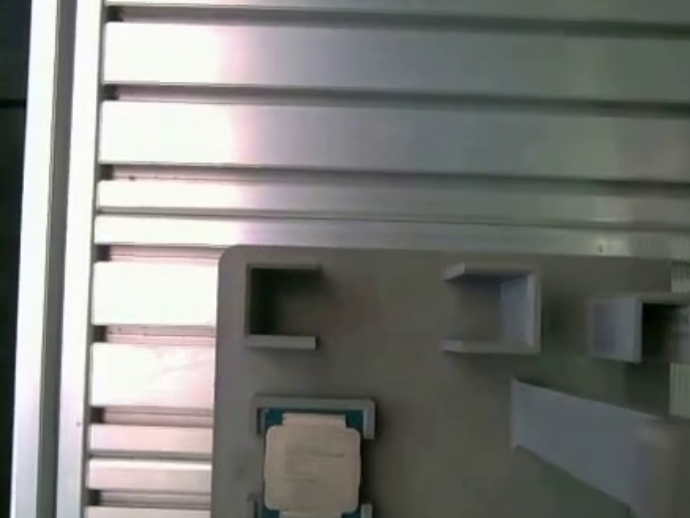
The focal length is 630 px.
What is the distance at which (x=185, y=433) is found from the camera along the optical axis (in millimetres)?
296

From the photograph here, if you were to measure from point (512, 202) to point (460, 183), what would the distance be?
0.03 metres

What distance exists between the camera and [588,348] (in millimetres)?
304

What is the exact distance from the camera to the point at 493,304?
0.30m

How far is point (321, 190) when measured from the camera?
31.2 cm

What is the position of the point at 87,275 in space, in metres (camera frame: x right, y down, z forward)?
(-0.126, 0.008, 0.300)

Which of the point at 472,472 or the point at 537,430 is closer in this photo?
the point at 537,430

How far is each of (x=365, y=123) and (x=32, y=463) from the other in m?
0.23

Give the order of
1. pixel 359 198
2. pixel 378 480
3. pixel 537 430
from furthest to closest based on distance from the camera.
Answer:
pixel 359 198
pixel 378 480
pixel 537 430

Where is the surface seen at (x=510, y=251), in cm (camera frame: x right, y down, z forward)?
(8.1, -0.3, 31.2)

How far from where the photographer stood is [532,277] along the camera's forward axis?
26.7 centimetres

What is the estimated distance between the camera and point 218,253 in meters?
0.31

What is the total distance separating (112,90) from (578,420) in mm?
261

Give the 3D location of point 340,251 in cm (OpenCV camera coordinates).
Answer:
(-0.2, -0.3, 30.3)

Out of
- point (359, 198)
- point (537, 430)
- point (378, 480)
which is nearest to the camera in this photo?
point (537, 430)

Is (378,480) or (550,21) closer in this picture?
(378,480)

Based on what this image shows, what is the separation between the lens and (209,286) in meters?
0.30

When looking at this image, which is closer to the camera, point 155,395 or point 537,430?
point 537,430

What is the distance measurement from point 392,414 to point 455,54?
180mm

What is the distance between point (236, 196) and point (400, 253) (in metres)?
0.09

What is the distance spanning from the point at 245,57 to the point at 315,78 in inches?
1.42

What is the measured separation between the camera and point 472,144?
1.045 ft

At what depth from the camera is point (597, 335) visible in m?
0.30
